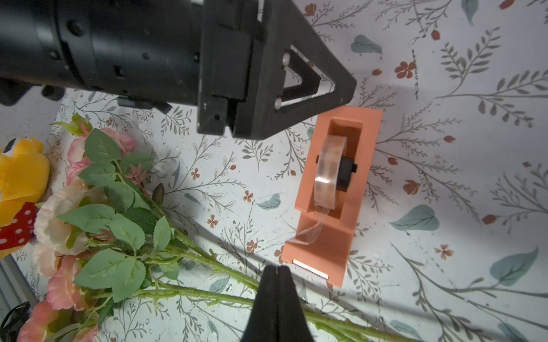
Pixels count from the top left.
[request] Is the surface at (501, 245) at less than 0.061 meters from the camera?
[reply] nope
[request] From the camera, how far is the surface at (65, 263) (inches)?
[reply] about 9.9 inches
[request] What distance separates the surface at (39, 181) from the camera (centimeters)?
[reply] about 38.8 centimeters
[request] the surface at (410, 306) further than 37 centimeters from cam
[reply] nope
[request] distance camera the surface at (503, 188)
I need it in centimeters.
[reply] about 14.6 centimeters
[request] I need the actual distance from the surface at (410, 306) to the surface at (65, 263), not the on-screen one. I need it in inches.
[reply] about 14.6 inches
